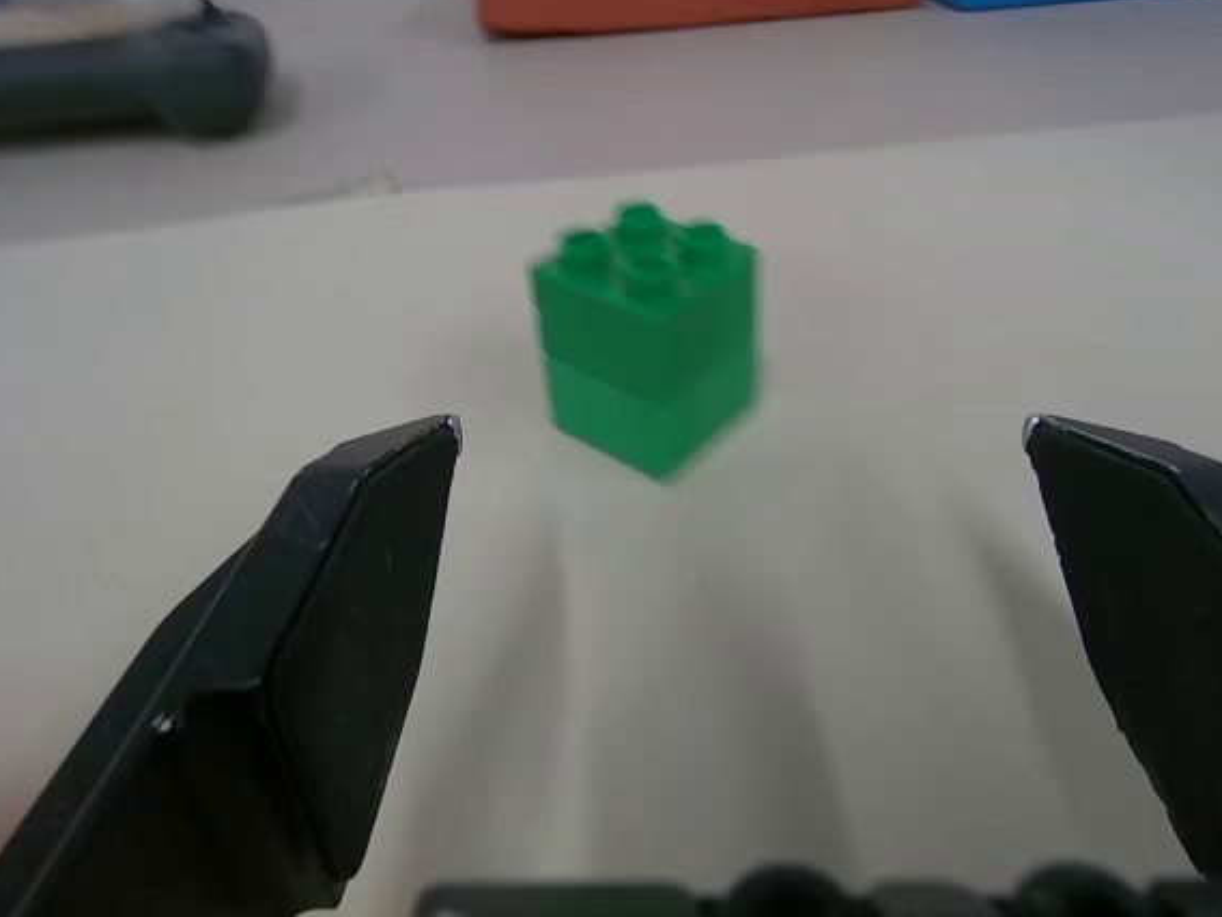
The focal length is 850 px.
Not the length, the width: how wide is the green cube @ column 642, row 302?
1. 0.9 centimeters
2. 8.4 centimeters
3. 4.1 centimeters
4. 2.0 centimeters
3. 4.1 centimeters

